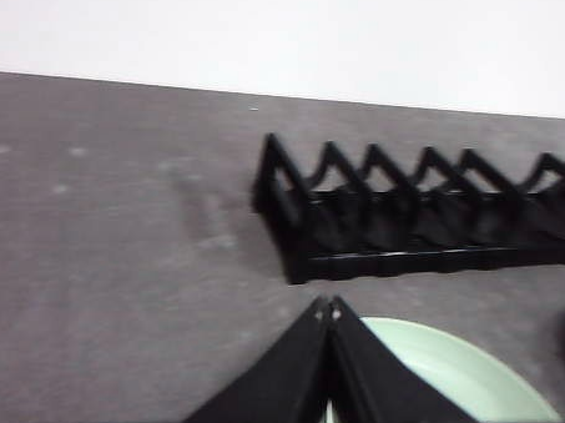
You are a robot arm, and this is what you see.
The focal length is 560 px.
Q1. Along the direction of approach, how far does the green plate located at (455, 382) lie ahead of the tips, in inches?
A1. 8.2 inches in the pointing direction.

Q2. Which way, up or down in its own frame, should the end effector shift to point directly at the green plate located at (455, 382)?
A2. Go down.

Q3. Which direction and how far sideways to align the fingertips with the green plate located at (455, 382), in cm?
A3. Estimate: 8.8 centimeters to the right.

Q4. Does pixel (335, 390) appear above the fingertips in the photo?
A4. No.

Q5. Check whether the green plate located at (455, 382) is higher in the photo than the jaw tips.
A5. No.

